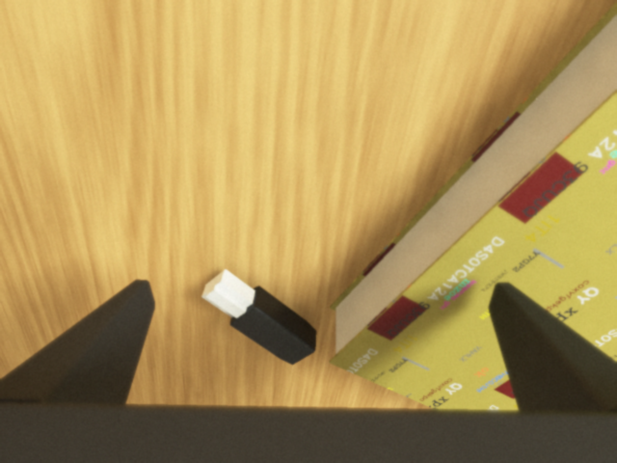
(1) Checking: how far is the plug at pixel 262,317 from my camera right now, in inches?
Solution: Maybe 6.3 in.
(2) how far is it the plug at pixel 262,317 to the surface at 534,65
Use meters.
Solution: 0.118 m
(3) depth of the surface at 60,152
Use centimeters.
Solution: It's about 13.8 cm away.
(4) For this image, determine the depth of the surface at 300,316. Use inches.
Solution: Approximately 6.9 in.
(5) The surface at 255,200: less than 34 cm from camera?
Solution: Yep.
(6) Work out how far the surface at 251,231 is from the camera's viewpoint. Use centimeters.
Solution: About 15.2 cm.
